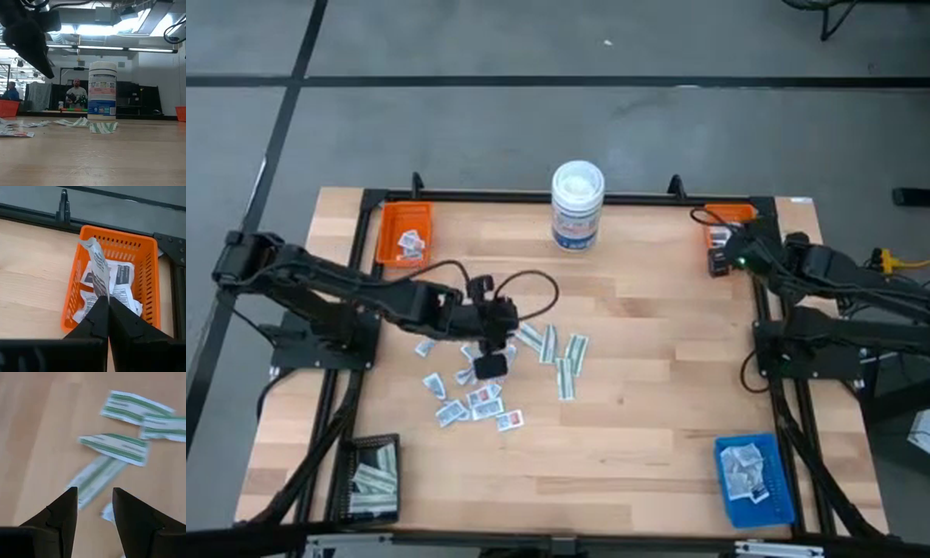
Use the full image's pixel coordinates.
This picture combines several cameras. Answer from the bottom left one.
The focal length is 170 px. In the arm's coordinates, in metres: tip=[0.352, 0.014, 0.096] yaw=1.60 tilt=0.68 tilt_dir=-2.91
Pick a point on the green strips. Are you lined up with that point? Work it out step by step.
Green strips: at (115, 447)
Spot straight below the gripper: (97, 506)
Gap right in the image ~ 0.026 m
Gap up in the image ~ 0.073 m
Image right, in the arm's axes = (cos(yaw), sin(yaw)) = (cos(1.60), sin(1.60)) = (-0.029, 1.000)
Image up, in the arm's axes = (-sin(yaw), cos(yaw)) = (-1.000, -0.029)
Move = gap right * image right + gap up * image up = 0.026 * (-0.029, 1.000) + 0.073 * (-1.000, -0.029) = (-0.074, 0.024) m
Target = tip + move = (0.352, 0.014) + (-0.074, 0.024) = (0.278, 0.038) m
Length of the move = sqrt((-0.074)**2 + 0.024**2) = 0.078 m
Lined up (within 0.02 m)? 0.078 >= 0.02, so no
